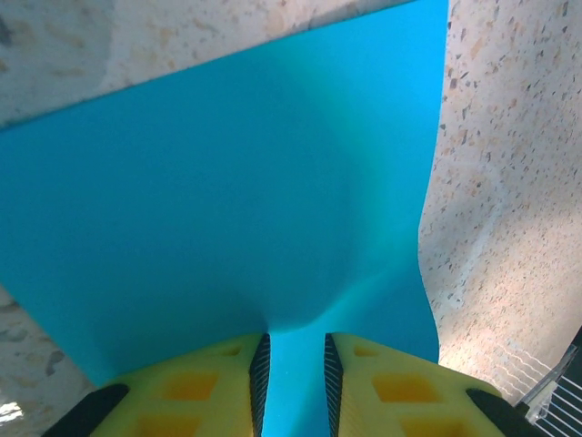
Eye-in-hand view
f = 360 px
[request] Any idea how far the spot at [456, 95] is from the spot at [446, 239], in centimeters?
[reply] 5.5cm.
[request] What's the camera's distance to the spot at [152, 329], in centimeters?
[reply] 7.0cm.
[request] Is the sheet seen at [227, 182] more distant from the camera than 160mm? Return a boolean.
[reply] False
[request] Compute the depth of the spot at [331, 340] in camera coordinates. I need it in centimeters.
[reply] 8.3cm.
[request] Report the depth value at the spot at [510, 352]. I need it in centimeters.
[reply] 28.8cm.
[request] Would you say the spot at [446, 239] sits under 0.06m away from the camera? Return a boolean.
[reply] False
